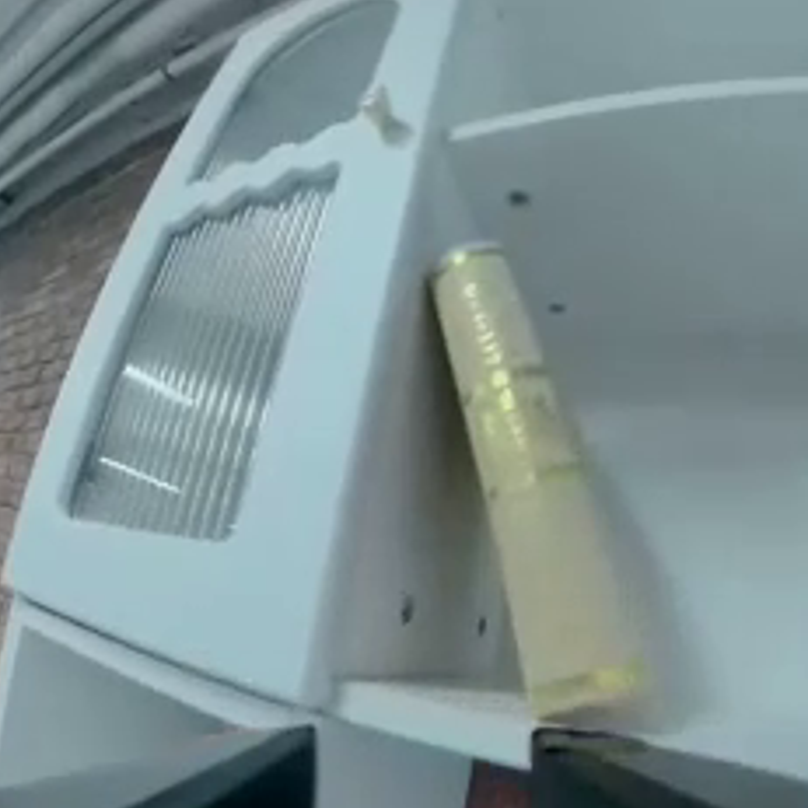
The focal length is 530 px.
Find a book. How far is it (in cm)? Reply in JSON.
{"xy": [533, 480], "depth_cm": 20.7}
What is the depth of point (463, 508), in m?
0.283
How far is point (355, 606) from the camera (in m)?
0.216
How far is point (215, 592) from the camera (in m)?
0.234
